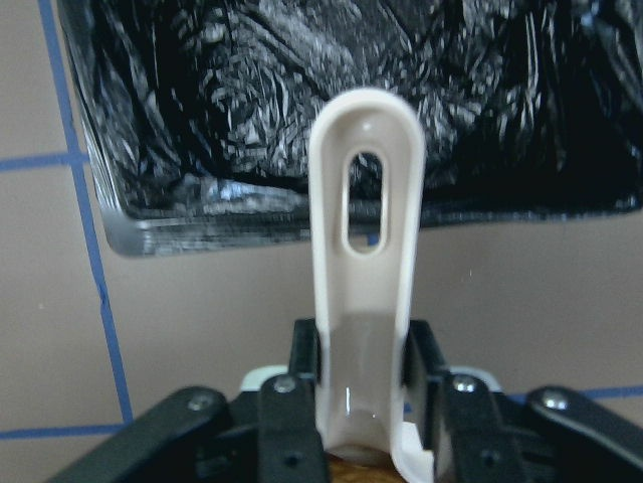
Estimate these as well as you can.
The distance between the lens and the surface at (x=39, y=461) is 0.41 m.
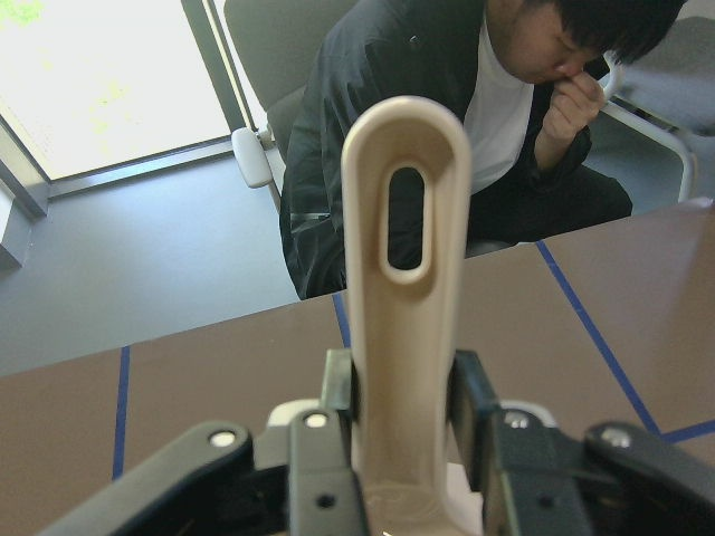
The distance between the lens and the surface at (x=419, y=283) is 0.15 m.
